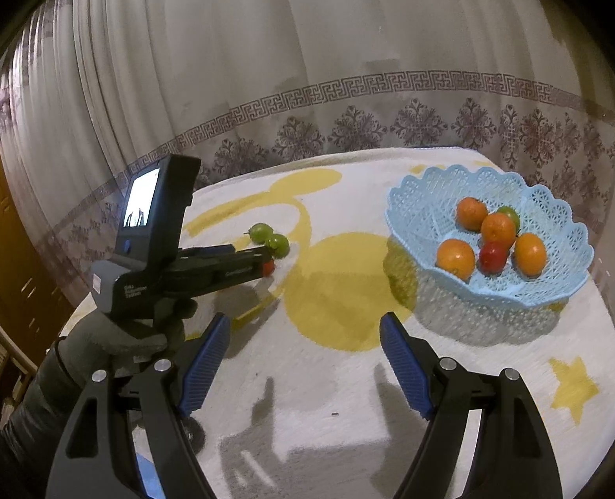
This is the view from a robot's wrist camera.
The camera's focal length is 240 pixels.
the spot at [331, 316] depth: 0.208 m.
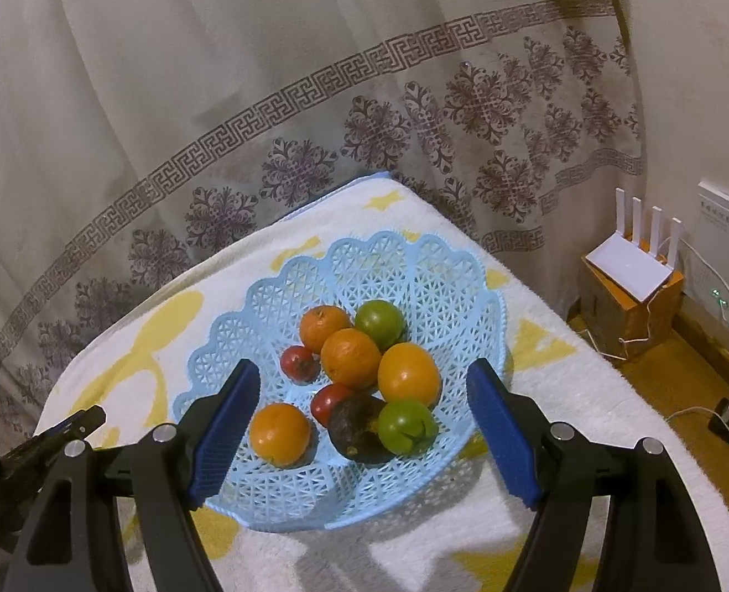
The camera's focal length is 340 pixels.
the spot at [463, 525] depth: 0.131 m.
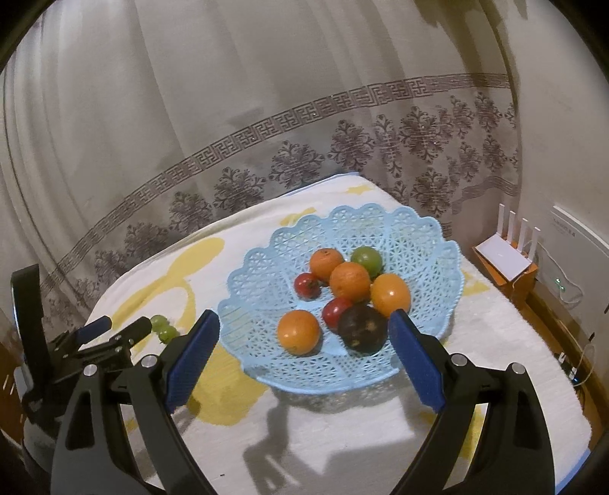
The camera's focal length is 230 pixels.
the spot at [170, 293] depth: 0.376 m.
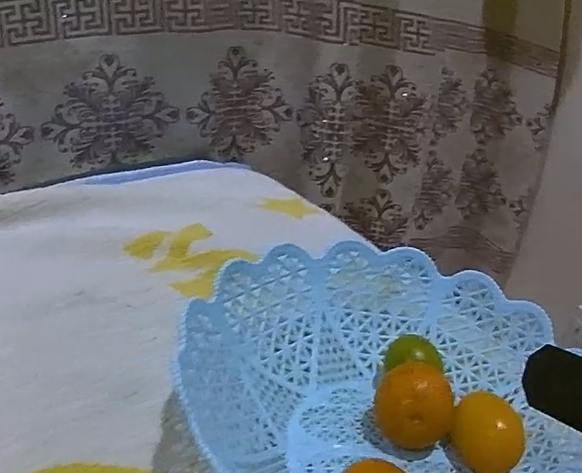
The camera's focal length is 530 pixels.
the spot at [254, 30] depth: 0.573 m.
